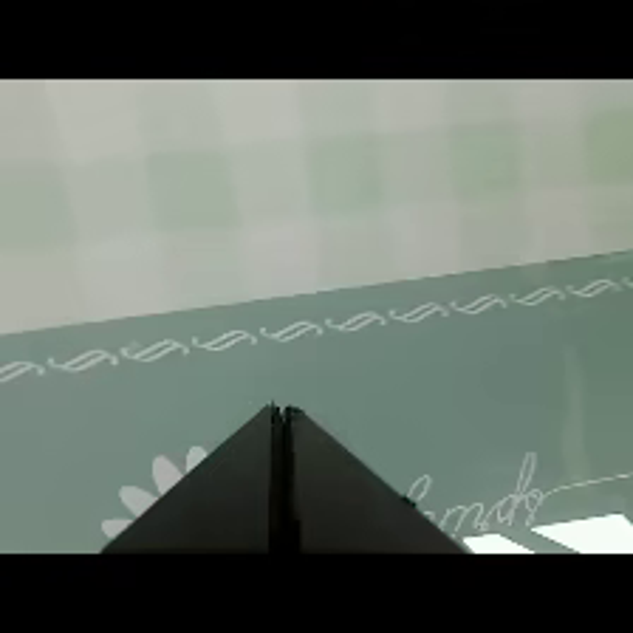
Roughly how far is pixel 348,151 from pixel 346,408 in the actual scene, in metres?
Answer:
~0.130m
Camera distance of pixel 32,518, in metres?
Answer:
~0.326m
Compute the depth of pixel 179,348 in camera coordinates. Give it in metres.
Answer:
~0.329m
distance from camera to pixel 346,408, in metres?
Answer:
~0.350m
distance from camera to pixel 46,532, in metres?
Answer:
~0.329m
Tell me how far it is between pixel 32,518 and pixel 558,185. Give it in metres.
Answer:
~0.316m
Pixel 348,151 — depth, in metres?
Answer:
~0.335m
